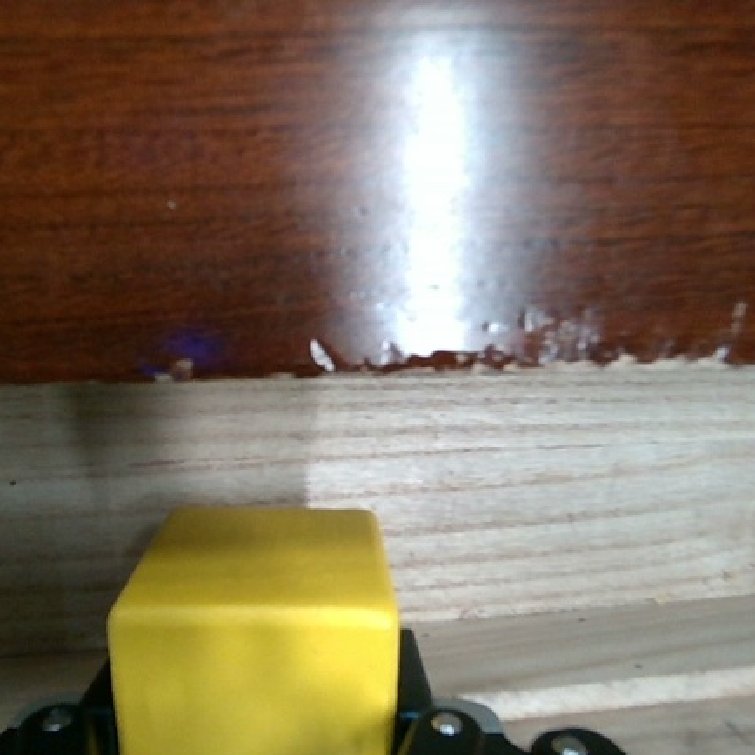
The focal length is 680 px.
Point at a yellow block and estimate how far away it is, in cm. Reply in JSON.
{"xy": [254, 625], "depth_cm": 11.9}
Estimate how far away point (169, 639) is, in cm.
11.9
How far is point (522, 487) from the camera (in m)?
0.211
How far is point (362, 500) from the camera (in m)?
0.205
